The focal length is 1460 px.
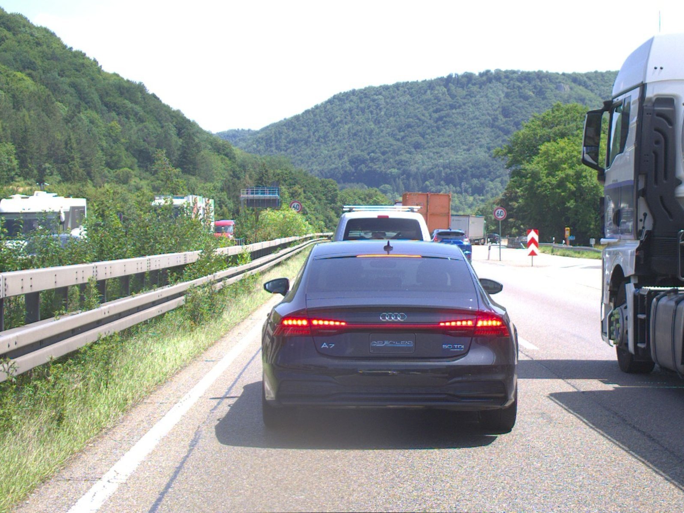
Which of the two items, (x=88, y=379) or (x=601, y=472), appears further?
(x=88, y=379)

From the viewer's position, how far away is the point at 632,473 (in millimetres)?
9189

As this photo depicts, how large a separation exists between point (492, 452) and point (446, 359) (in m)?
0.89

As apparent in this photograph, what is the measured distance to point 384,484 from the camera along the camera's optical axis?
28.7 ft

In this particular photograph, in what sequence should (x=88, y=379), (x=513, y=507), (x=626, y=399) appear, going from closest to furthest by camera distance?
(x=513, y=507) → (x=88, y=379) → (x=626, y=399)

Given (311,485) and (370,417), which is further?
(370,417)

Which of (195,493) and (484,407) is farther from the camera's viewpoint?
(484,407)

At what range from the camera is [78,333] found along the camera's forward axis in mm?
12430

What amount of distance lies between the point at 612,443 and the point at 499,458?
109cm

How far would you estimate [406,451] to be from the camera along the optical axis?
10.1 m

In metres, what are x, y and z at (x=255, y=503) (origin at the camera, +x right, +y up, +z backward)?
(-0.48, -1.37, -8.17)

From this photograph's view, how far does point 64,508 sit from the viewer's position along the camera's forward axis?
8094 mm

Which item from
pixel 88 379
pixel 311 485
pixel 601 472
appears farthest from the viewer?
pixel 88 379

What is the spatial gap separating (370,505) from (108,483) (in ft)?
5.68

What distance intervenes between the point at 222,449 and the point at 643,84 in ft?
23.9

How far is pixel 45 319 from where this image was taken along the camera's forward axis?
13.1 meters

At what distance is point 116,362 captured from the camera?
490 inches

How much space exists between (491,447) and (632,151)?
22.1ft

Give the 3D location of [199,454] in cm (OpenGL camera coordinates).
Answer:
(-96, -133, -995)

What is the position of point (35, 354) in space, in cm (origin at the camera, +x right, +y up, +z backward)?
(-232, -73, -1111)

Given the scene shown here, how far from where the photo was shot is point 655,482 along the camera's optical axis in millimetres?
8935

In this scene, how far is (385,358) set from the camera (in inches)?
384

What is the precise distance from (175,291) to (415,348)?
376 inches
